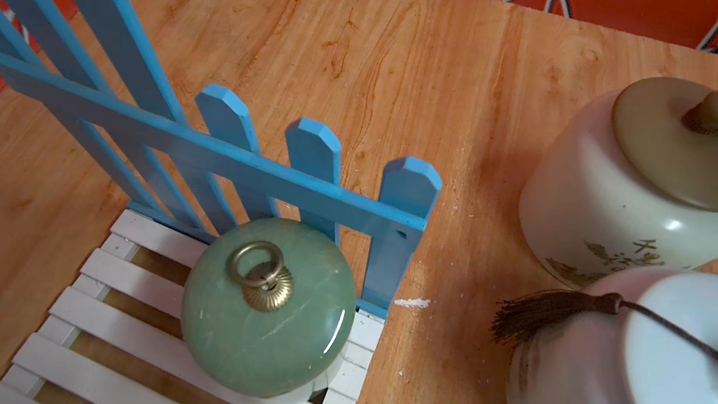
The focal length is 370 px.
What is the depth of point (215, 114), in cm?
14.4
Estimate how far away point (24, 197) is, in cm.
29.9
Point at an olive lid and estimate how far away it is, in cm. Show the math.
Location: (649, 170)
Endpoints: (677, 200), (709, 89)
Size in pixels = √((709 - 677)² + (200 - 89)²) = 116 px
True size ≈ 6.3 cm
Depth = focal length · true size / size in pixels = 370 · 6.3 / 116 = 20.1 cm
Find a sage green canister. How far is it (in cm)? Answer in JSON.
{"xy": [267, 308], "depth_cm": 16.1}
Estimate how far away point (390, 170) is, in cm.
13.3
